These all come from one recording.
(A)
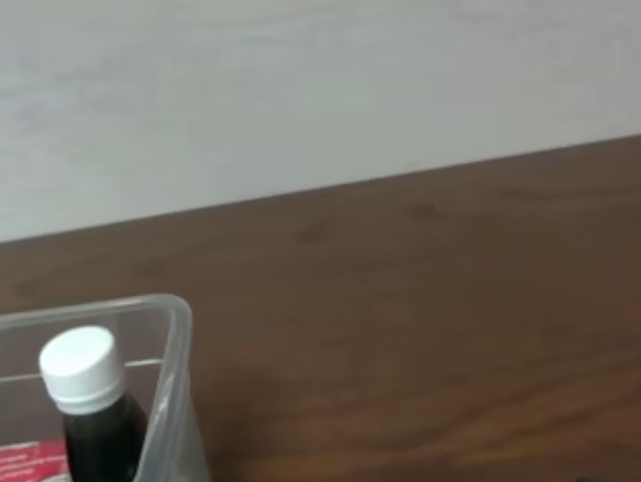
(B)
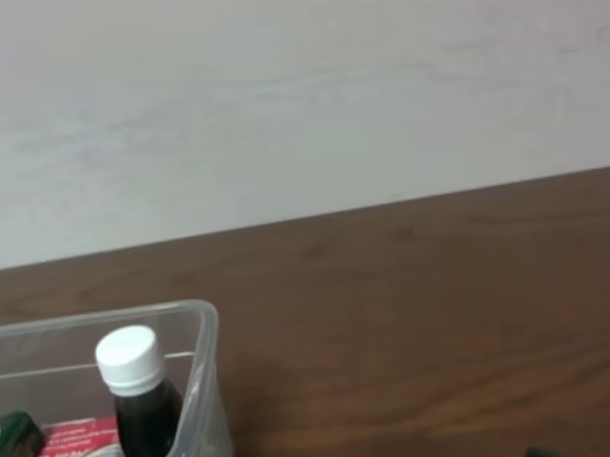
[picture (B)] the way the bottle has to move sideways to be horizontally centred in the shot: right.
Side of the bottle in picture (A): left.
